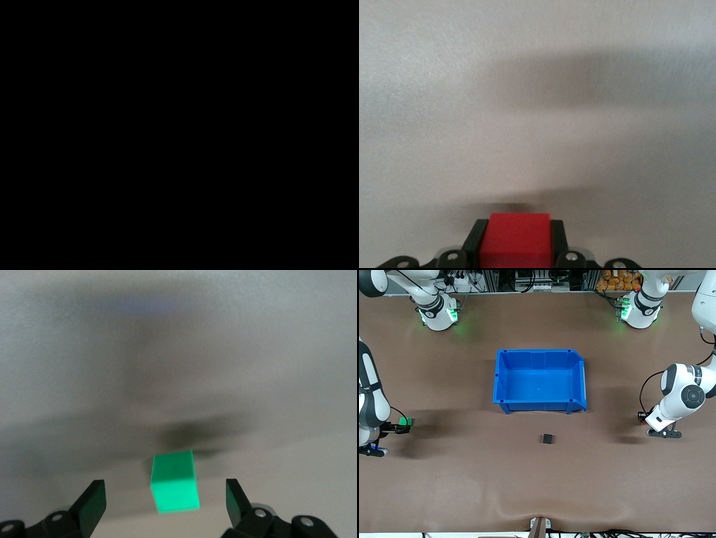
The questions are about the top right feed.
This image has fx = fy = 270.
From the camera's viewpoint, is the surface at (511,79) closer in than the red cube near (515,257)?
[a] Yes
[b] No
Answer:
[b] No
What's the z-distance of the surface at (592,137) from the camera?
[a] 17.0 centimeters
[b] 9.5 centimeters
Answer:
[a] 17.0 centimeters
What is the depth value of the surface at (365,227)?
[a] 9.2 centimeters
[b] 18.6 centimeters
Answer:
[b] 18.6 centimeters
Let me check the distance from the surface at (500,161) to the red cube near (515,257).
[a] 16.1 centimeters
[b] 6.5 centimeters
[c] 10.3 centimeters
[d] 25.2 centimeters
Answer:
[b] 6.5 centimeters
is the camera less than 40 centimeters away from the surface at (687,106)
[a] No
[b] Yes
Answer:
[b] Yes
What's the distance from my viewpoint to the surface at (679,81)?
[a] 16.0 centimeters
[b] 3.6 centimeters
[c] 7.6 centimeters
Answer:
[a] 16.0 centimeters
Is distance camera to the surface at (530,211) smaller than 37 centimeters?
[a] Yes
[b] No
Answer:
[a] Yes
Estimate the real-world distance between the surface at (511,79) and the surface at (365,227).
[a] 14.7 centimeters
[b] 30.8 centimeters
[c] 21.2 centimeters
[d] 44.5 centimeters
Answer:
[a] 14.7 centimeters
